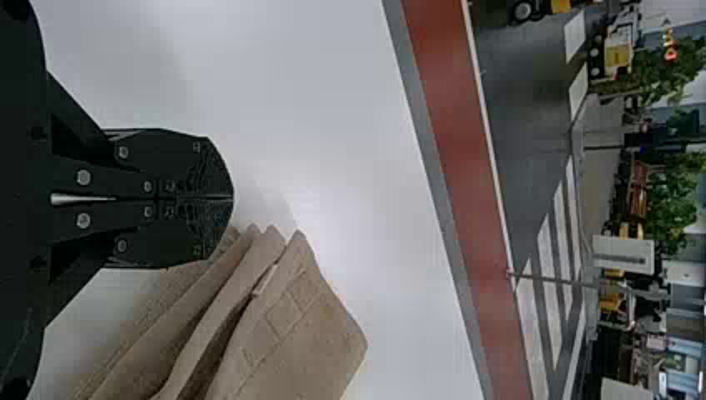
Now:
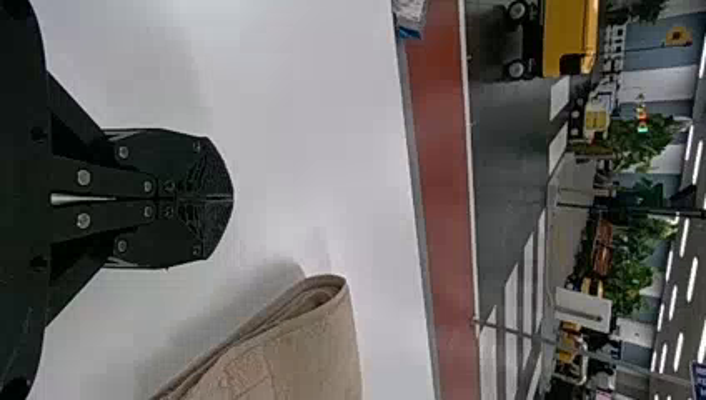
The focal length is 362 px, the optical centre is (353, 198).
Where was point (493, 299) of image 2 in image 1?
[526, 251]
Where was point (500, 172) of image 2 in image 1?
[518, 121]
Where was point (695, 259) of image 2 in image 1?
out of view
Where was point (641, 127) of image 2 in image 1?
[670, 54]
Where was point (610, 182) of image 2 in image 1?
[640, 120]
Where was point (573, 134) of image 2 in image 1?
[594, 74]
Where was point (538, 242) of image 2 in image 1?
[568, 190]
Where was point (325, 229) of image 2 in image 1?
[316, 133]
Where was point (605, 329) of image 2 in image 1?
[649, 270]
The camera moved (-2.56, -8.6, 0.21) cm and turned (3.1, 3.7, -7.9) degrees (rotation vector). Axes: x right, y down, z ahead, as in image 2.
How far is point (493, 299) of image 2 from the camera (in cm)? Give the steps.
Same point in image 1: (526, 251)
Lens distortion: small
With the camera's turn undone = (526, 251) rotated by (-3.1, -3.7, 7.9) degrees = (490, 291)
Shift in y = 291 − 299 = -8 px, too small to triangulate
Estimated depth ≈ 397.8 cm
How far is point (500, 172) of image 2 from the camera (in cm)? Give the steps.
Same point in image 1: (518, 121)
Lens distortion: small
With the camera's turn undone = (518, 121) rotated by (-3.1, -3.7, 7.9) degrees = (497, 164)
Shift in y = 164 − 172 = -8 px, too small to triangulate
Estimated depth ≈ 382.4 cm
